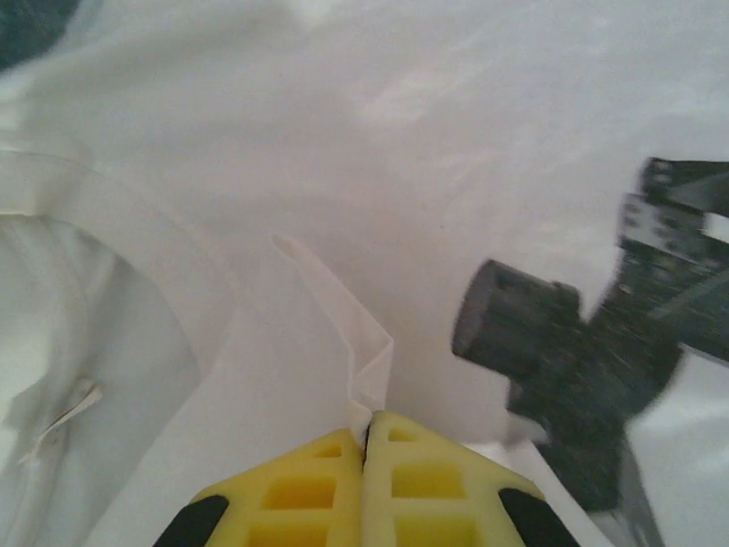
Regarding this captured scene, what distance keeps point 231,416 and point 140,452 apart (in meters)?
0.038

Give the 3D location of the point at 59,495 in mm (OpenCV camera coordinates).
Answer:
(-112, 83, 166)

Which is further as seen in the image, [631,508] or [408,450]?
[631,508]

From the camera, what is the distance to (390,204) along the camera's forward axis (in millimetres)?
161

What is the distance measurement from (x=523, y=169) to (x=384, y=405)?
9.7 centimetres

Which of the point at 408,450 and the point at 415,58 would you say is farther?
the point at 415,58

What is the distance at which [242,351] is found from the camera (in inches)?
6.41

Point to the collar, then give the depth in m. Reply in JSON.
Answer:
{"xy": [137, 228], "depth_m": 0.165}

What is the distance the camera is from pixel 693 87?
6.16 inches

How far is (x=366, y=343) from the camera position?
160mm

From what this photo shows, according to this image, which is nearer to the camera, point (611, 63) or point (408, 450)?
point (408, 450)

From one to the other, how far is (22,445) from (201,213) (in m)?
0.102

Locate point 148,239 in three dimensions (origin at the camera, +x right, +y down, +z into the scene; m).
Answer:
(-0.078, -0.013, 0.165)

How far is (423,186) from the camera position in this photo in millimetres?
161

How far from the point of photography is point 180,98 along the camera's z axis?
16.5 cm

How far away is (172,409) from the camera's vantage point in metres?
0.164

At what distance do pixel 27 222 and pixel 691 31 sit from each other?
9.66 inches

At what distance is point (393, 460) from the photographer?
72mm
